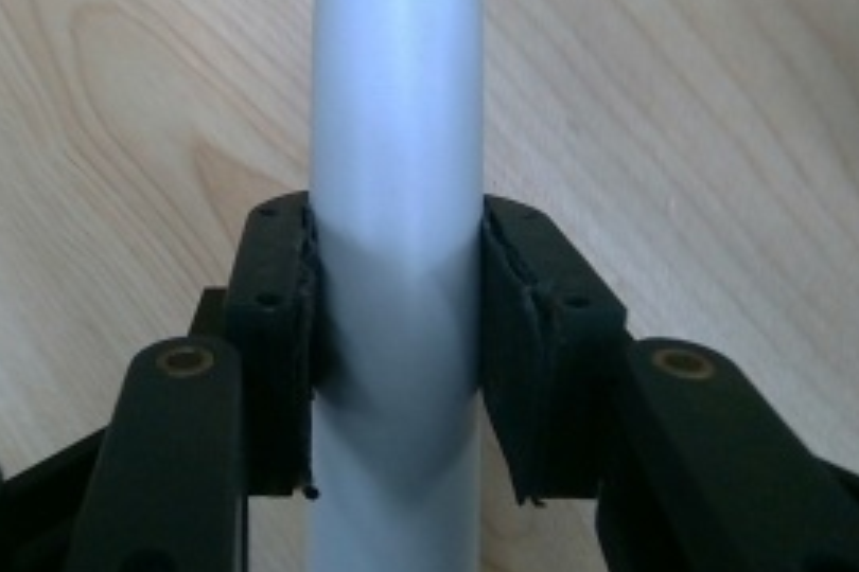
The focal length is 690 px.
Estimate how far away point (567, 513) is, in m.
0.130
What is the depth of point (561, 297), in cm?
7.4
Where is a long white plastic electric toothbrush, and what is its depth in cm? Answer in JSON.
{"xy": [396, 106], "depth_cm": 9.0}
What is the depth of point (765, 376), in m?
0.128
